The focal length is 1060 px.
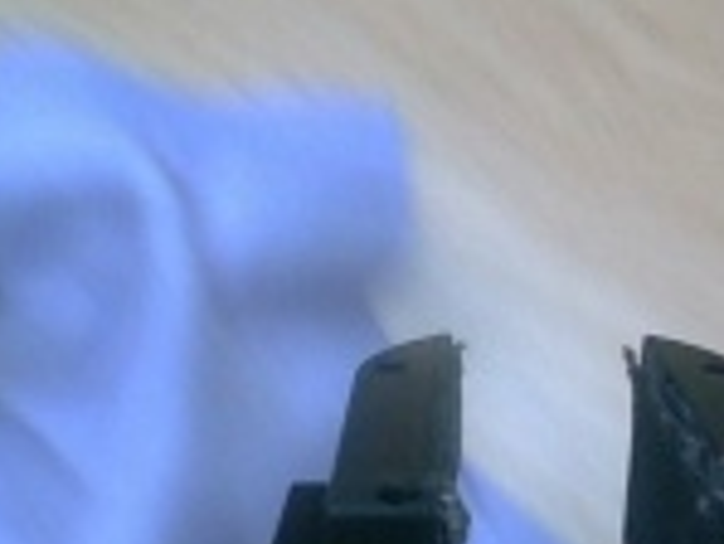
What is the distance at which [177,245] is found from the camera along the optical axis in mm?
200

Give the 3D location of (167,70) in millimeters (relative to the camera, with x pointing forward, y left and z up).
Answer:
(246, 43, 44)

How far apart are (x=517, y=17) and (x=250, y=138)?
7.4cm

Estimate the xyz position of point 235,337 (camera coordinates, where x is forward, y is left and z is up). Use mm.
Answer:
(194, 23, -12)

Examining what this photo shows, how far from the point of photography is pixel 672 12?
0.247 metres

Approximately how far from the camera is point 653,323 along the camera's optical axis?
0.198 metres

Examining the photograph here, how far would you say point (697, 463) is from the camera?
0.269 ft

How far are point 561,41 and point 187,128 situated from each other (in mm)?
87

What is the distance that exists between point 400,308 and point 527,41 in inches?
3.05

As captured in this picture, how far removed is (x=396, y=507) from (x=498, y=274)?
13.4 cm

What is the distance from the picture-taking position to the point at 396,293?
0.675 ft

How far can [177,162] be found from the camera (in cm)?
20.9

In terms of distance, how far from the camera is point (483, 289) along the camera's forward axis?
205mm

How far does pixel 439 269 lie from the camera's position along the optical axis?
0.208 m

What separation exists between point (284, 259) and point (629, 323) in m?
0.066

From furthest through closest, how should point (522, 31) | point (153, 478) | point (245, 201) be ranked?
1. point (522, 31)
2. point (245, 201)
3. point (153, 478)

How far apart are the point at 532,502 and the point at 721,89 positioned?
108 mm

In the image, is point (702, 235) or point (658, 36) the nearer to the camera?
point (702, 235)

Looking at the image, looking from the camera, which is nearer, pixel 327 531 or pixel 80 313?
pixel 327 531

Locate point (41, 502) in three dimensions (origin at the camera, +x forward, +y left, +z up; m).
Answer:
(0.182, 0.055, -0.040)

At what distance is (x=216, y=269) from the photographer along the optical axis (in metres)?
0.198

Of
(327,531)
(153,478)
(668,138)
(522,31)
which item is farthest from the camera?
(522,31)
